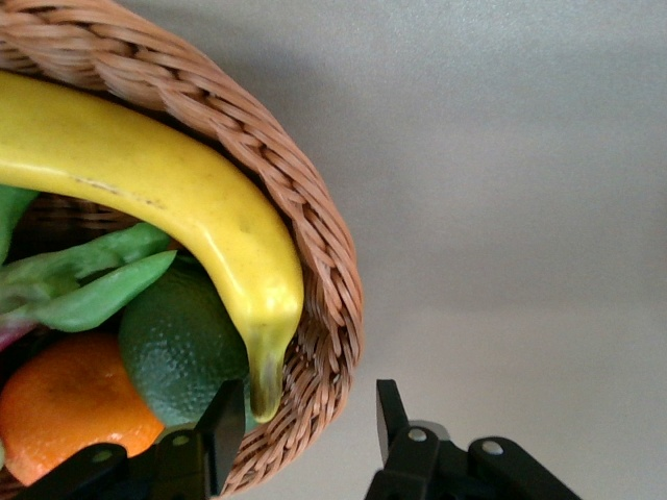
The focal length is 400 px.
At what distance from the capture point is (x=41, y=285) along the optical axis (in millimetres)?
158

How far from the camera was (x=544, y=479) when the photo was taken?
0.09m

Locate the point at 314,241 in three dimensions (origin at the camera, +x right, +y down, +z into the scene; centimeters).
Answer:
(-0.8, -0.4, 14.3)

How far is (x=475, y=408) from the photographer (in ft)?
0.94

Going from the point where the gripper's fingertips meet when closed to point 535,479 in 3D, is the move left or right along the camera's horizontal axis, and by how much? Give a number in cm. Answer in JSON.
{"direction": "right", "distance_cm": 5.7}

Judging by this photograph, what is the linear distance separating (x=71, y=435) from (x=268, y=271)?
113mm

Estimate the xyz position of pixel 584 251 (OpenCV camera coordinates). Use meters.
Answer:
(0.145, 0.000, 0.234)

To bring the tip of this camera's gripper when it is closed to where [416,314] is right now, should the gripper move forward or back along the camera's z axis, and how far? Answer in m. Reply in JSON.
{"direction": "forward", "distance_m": 0.082}

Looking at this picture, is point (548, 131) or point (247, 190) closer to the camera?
point (247, 190)

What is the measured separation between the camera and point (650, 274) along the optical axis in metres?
0.24

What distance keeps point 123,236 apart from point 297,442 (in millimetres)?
122

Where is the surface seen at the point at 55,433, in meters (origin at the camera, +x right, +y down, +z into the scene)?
(-0.118, 0.077, 0.168)

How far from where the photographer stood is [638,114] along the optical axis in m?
0.20

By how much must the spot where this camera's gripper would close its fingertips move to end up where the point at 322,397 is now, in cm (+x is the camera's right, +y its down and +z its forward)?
(0.5, 0.5, 1.4)

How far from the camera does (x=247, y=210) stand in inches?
6.06

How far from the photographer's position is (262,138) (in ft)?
0.42

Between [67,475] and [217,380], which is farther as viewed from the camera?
[217,380]

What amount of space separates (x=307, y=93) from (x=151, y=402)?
15.2 centimetres

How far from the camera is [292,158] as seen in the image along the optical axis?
0.430 feet

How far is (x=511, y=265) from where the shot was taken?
0.769ft

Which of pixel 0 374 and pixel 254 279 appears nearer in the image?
pixel 254 279

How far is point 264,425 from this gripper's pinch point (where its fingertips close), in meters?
0.06

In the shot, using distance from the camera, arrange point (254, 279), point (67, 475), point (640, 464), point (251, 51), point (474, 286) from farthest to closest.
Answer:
point (640, 464) → point (474, 286) → point (251, 51) → point (254, 279) → point (67, 475)

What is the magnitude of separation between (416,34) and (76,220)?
180 mm

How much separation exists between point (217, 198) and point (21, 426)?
128 mm

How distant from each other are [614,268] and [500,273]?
71mm

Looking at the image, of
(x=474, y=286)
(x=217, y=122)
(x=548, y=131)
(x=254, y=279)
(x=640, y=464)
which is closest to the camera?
(x=217, y=122)
